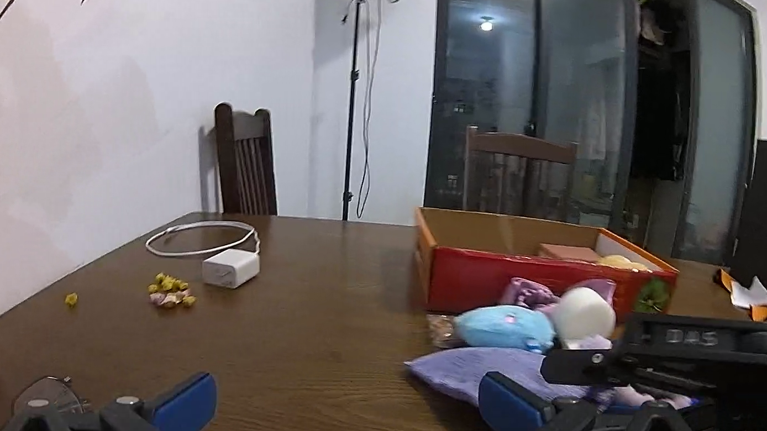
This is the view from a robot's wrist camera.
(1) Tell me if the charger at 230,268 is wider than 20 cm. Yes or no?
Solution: No.
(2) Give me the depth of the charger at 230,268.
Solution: 44.9 cm.
